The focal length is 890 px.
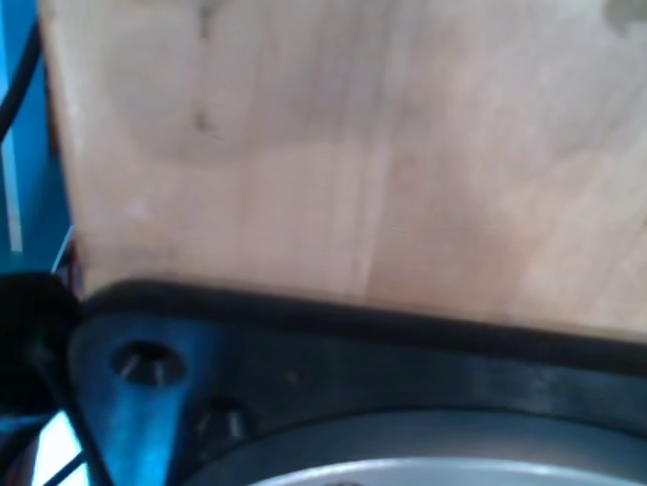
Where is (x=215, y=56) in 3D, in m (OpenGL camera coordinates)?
(-0.013, 0.023, -0.107)

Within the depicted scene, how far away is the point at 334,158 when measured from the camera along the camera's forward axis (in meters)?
0.117

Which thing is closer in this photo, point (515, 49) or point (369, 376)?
point (515, 49)

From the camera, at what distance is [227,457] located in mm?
145

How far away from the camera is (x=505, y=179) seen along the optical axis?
0.117m

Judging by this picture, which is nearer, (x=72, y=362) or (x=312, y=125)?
(x=312, y=125)

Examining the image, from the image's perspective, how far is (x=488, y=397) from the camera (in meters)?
0.139

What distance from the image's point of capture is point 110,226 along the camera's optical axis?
12.9 centimetres

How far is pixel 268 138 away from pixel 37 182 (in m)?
1.173

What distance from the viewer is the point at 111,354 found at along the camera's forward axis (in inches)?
5.65

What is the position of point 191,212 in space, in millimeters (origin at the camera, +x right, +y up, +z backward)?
(-19, 4, -126)

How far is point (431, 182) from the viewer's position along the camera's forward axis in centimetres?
11.9

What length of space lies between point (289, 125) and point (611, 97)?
0.040 m

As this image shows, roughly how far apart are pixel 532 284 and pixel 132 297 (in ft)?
0.198

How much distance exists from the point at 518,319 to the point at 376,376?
0.024 metres

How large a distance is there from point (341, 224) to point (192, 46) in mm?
34

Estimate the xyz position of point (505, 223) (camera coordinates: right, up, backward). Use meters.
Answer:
(0.025, 0.003, -0.123)

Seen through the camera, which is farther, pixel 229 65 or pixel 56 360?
pixel 56 360

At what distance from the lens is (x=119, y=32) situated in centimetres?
10.6

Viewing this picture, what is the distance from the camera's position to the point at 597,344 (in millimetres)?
138
